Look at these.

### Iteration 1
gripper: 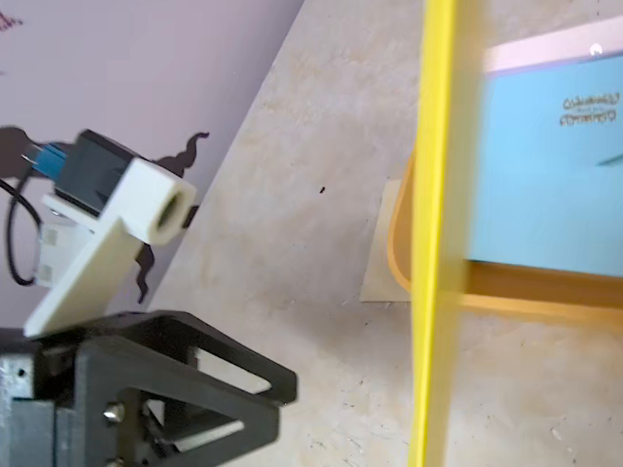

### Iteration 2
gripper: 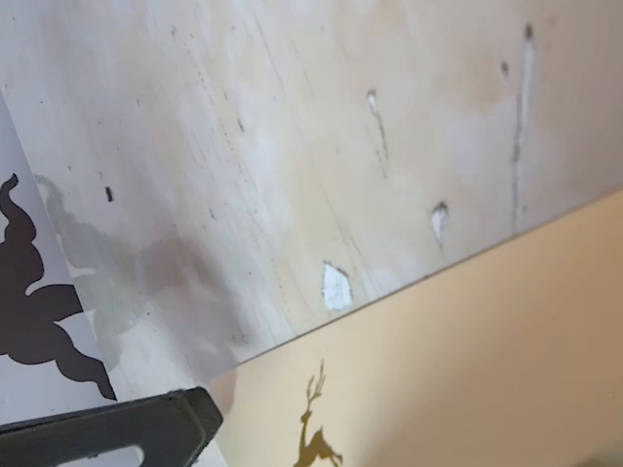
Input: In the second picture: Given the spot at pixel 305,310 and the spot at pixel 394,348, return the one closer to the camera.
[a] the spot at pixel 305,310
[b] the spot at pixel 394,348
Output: b
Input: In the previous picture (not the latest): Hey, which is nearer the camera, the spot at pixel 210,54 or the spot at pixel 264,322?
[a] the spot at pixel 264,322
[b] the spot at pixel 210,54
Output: a
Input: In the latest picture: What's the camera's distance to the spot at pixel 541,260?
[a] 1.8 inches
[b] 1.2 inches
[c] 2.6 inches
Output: c
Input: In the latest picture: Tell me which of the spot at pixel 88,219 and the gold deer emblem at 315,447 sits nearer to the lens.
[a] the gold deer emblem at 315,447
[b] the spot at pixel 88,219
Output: a
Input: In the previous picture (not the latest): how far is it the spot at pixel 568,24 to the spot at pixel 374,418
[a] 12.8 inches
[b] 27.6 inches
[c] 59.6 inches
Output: a
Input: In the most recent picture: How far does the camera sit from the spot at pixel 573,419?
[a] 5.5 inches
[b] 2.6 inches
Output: b
